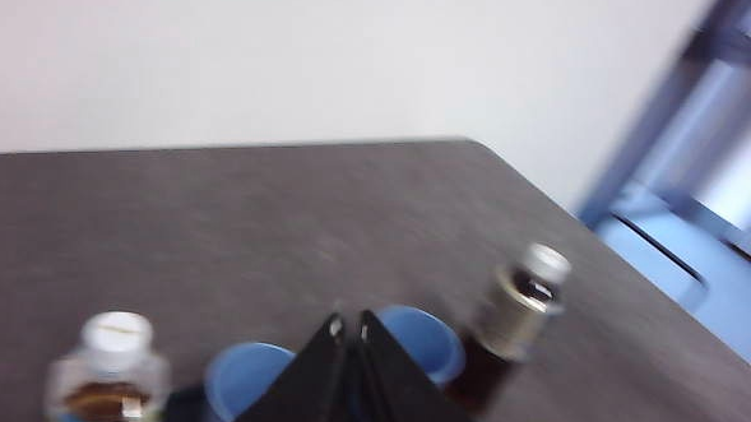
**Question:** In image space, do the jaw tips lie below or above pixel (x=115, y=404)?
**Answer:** Above

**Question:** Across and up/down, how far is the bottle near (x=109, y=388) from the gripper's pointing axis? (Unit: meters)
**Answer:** Left: 0.138 m and down: 0.148 m

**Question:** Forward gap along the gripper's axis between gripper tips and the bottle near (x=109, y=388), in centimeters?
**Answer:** 16.3 cm

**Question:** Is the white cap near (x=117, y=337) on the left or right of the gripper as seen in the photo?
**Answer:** Left

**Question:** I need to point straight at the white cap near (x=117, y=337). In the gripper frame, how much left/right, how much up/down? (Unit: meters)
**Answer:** Left: 0.131 m and down: 0.118 m

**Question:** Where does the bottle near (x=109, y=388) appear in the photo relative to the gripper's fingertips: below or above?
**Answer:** Below

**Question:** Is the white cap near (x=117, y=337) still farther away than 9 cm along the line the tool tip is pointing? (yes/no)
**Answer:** Yes

